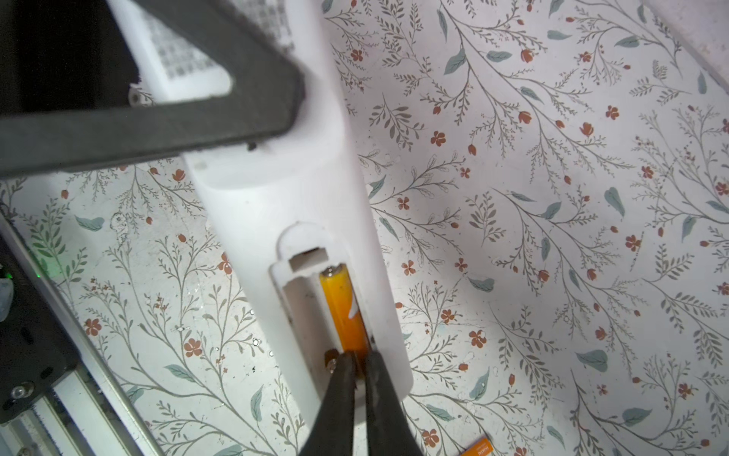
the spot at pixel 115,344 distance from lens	23.3 cm
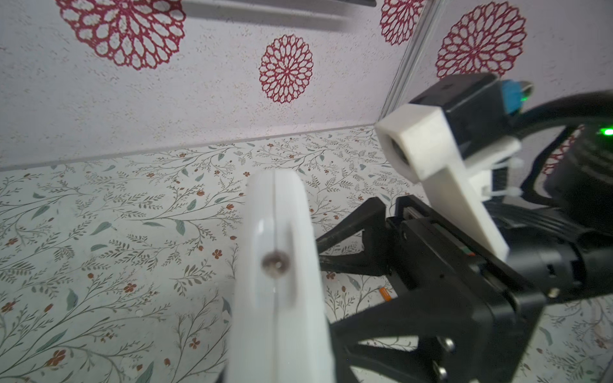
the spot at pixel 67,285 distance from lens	28.2 cm
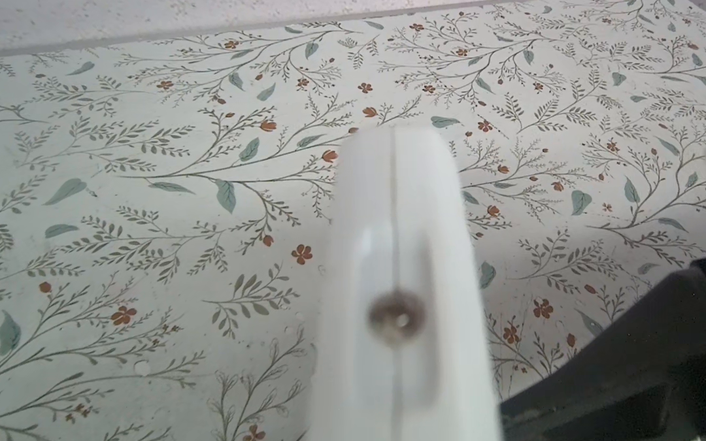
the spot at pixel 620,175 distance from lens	41.7 cm
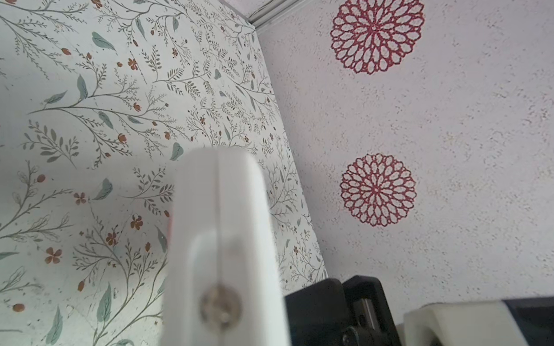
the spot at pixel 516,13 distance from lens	67.3 cm
